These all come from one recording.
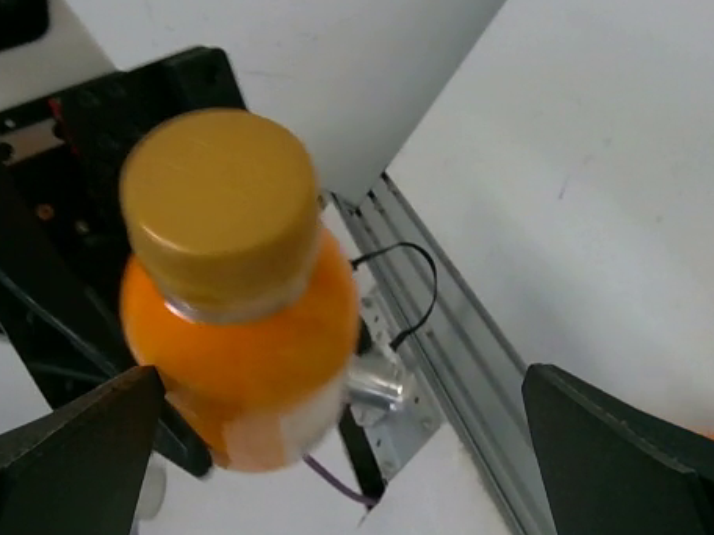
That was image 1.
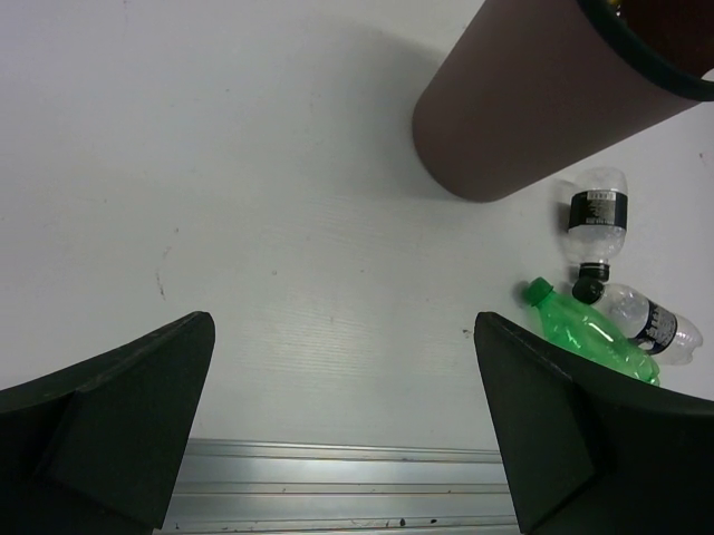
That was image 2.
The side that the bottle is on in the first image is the left.
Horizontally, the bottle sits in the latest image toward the right.
